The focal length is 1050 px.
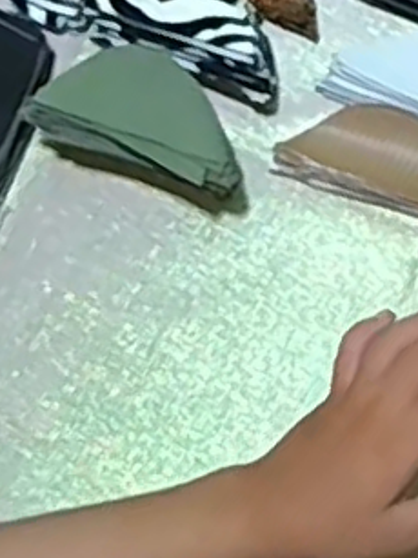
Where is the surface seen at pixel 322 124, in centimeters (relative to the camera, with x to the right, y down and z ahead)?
(7.1, -9.7, 65.1)

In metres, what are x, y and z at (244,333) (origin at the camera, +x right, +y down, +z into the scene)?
(0.022, 0.033, 0.635)

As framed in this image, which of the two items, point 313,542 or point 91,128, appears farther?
point 91,128

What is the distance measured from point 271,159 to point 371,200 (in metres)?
0.07

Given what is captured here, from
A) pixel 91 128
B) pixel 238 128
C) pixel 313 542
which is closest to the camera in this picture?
pixel 313 542

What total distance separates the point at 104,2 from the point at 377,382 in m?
0.30

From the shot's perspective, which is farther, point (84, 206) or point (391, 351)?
point (84, 206)

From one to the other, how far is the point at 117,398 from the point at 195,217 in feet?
0.40

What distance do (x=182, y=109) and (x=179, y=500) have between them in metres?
0.23

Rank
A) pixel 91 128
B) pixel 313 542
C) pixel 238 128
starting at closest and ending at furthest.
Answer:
1. pixel 313 542
2. pixel 91 128
3. pixel 238 128

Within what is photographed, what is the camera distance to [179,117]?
60.4 cm

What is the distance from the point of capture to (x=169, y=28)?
2.050 ft

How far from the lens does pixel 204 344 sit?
2.091 ft

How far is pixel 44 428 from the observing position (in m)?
0.64

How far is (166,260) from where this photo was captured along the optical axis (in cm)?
65.4

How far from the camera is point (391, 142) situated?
0.64 metres

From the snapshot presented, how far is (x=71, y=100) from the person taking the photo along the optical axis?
0.60m

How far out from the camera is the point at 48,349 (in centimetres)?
65.0

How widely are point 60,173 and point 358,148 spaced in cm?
19.0

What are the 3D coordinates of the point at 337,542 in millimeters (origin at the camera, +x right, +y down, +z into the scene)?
(57, 116, 465)

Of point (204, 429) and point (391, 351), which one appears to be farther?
point (204, 429)

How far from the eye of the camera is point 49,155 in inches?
27.19

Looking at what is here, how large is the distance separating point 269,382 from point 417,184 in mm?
150
